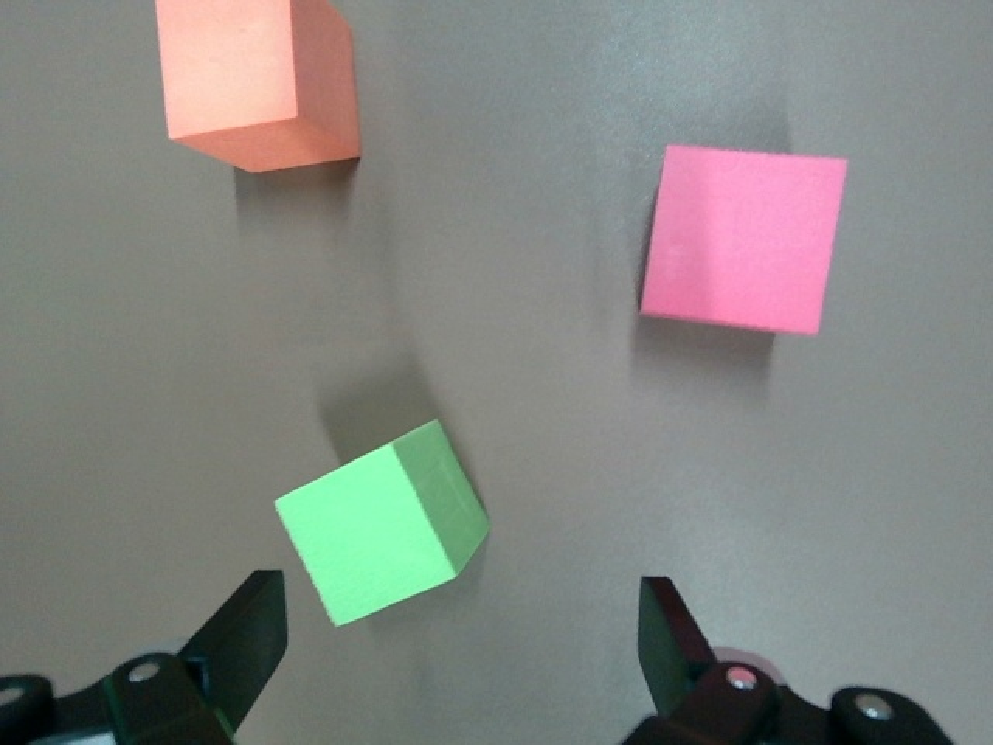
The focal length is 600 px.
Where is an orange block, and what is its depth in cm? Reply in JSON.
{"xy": [256, 70], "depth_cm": 23.5}
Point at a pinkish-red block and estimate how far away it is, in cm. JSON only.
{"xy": [747, 221], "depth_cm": 20.7}
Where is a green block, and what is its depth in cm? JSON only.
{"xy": [384, 528], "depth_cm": 24.5}
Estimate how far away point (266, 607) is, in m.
0.139
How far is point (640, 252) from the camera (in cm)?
27.2
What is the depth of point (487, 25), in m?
0.274
